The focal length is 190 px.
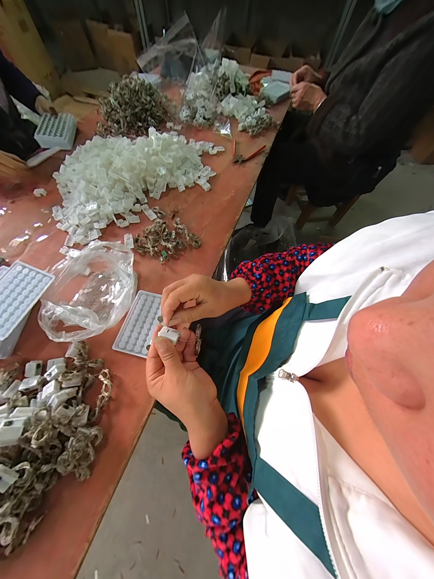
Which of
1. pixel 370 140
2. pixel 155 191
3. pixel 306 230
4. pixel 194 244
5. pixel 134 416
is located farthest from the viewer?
pixel 306 230

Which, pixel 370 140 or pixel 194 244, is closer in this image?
pixel 194 244

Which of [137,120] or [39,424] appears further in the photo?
[137,120]

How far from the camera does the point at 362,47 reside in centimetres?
64.4

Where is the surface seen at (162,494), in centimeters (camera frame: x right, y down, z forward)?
(-19.4, 72.4, 67.1)

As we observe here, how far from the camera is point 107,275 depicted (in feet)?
1.437

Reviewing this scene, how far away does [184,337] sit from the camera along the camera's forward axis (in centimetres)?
27.1

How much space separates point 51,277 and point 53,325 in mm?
93

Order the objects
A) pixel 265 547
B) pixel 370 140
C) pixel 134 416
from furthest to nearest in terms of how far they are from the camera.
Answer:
pixel 370 140
pixel 134 416
pixel 265 547

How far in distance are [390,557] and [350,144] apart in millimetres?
966

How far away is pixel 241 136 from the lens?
0.703 metres

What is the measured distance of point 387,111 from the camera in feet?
1.974

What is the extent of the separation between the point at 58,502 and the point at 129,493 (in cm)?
56.1

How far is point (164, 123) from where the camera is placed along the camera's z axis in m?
0.709

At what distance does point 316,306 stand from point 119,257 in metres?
0.401

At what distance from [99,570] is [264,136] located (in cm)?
155.2

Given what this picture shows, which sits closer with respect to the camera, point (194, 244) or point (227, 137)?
point (194, 244)

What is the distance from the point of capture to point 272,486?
183mm

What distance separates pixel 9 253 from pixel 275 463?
2.206 ft

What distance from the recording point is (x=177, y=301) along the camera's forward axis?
0.847 feet

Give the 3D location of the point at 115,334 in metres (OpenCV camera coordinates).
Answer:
(-0.204, 0.090, 0.381)

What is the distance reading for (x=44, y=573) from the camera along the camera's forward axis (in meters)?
0.253

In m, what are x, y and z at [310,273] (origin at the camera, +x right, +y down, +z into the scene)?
(0.154, -0.026, 0.312)
